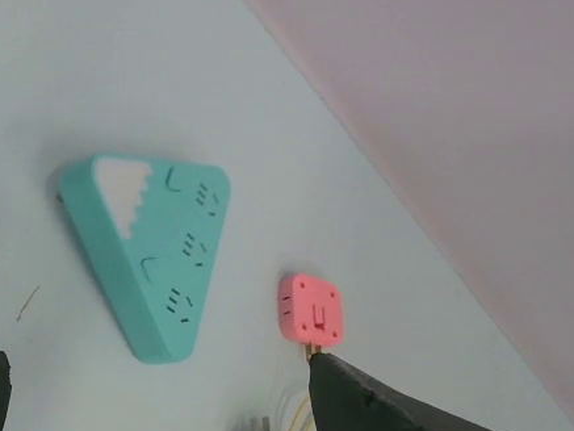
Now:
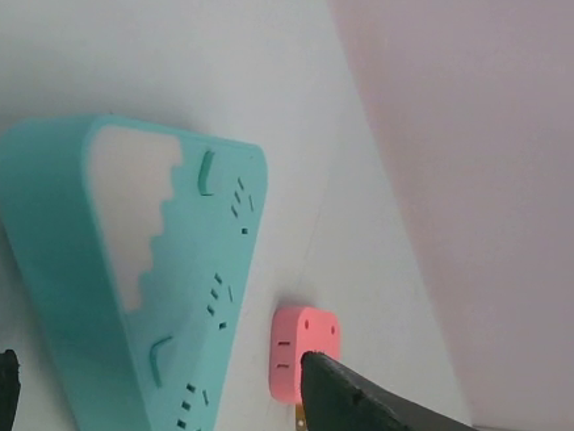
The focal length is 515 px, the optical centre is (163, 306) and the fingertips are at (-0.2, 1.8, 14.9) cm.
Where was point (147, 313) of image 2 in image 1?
[137, 242]
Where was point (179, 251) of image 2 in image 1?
[156, 216]
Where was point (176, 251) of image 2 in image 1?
[154, 216]
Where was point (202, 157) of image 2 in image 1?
[168, 171]
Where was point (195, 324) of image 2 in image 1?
[172, 255]
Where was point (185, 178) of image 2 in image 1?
[156, 181]
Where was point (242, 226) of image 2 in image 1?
[208, 211]
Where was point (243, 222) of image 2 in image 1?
[209, 209]
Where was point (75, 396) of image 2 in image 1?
[114, 300]
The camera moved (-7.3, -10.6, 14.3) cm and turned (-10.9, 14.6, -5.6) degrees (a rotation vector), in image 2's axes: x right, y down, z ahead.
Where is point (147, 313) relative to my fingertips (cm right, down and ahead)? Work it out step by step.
In image 1: (137, 242)
Lens distortion: small
Without the rotation = (137, 242) rotated by (10.9, -14.6, 5.6) degrees = (8, 124)
Parallax in y = 124 − 313 = -189 px
Pixels from centre = 124 − 306 = -182 px
Depth = (focal length × move down − pixels from centre × move ahead) / parallax = (515 × (-10.6) − (-182) × 14.3) / (-189) = (-5459 − (-2602.6)) / (-189) = -2856.4 / (-189) = 15.1 cm
Right of the camera = (x − centre x) × depth / focal length = (147 − 163) × 15.1 / 515 = -0.5 cm
Down from the camera = (y − centre y) × depth / focal length = (313 − 306) × 15.1 / 515 = 0.2 cm
From the fingertips = (right, down, depth) − fingertips = (-0.5, 0.2, 15.1) − (-0.2, 1.8, 14.9) = (-0.3, -1.6, 0.2) cm
Would closing now pinch that exact spot? maybe
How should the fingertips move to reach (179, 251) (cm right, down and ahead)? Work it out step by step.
In image 1: (156, 216)
Lens distortion: small
Without the rotation = (156, 216) rotated by (10.9, -14.6, 5.6) degrees = (32, 97)
Parallax in y = 97 − 251 = -154 px
Pixels from centre = 97 − 306 = -209 px
Depth = (focal length × move down − pixels from centre × move ahead) / parallax = (515 × (-10.6) − (-209) × 14.3) / (-154) = (-5459 − (-2988.7)) / (-154) = -2470.3 / (-154) = 16.0 cm
Right of the camera = (x − centre x) × depth / focal length = (179 − 163) × 16.0 / 515 = 0.5 cm
Down from the camera = (y − centre y) × depth / focal length = (251 − 306) × 16.0 / 515 = -1.7 cm
From the fingertips = (right, down, depth) − fingertips = (0.5, -1.7, 16.0) − (-0.2, 1.8, 14.9) = (0.7, -3.5, 1.1) cm
Would closing now pinch that exact spot? no
